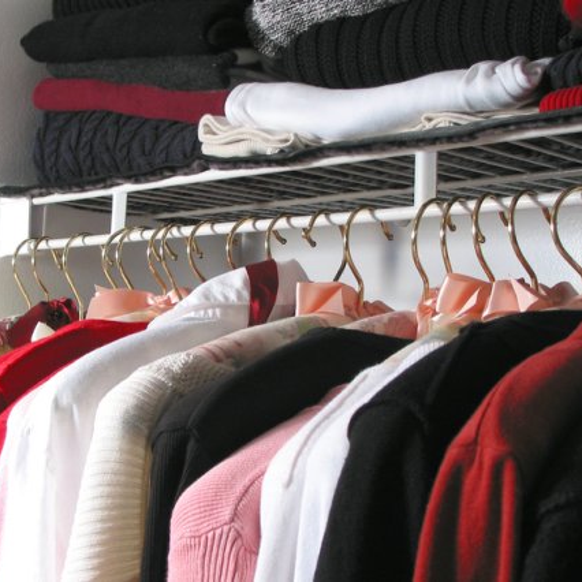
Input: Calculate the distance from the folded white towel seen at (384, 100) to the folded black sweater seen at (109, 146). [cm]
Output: Around 42.7 cm, point to point.
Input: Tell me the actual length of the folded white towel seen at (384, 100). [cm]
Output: Roughly 32.9 cm at its longest.
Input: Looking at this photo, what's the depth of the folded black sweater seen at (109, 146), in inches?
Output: Approximately 76.0 in.
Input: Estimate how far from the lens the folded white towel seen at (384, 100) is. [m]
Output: It's 1.643 m away.
